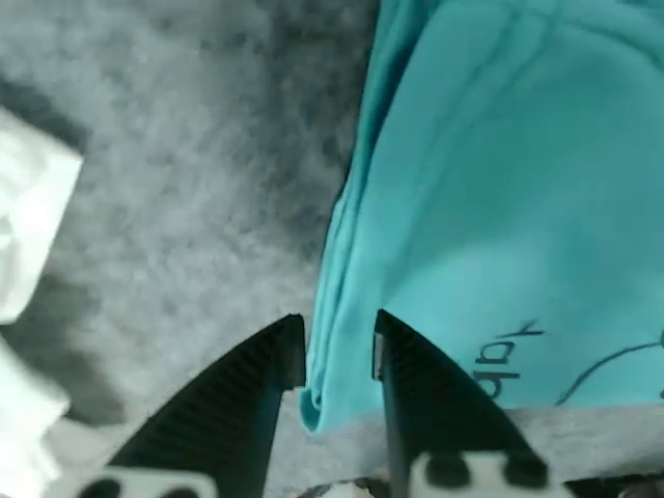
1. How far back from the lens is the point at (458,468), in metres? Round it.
Approximately 0.07 m.
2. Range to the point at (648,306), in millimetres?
I'd say 161 mm.
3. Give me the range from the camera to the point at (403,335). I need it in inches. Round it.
About 5 in from the camera.
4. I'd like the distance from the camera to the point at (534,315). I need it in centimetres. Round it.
Around 16 cm.
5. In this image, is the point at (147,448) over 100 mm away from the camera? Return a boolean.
False
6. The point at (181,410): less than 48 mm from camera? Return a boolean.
False
